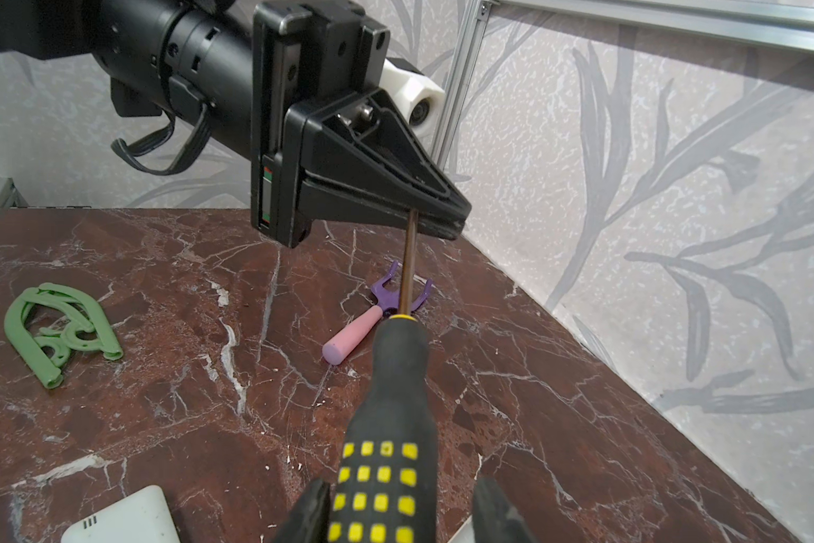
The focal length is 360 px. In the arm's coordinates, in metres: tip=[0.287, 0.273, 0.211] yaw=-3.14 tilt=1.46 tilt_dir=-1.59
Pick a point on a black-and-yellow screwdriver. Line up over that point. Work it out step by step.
Black-and-yellow screwdriver: at (385, 464)
Where the gripper would land: (392, 493)
Offset right in the image ≈ -0.007 m
Offset up in the image ≈ -0.007 m (measured parallel to the ground, though from here the point appears above the landing spot)
Image right, in the arm's axes = (cos(yaw), sin(yaw)) = (cos(-3.14), sin(-3.14)) = (-1.000, -0.002)
Image up, in the arm's axes = (-sin(yaw), cos(yaw)) = (0.002, -1.000)
Move = offset right × image right + offset up × image up = -0.007 × (-1.000, -0.002) + (-0.007) × (0.002, -1.000) = (0.007, 0.007) m
Target = tip + move = (0.287, 0.273) + (0.007, 0.007) = (0.294, 0.280) m
Distance to move = √(0.007² + 0.007²) = 0.010 m
Lined up before moving (within 0.02 m)? 0.010 < 0.02, so yes
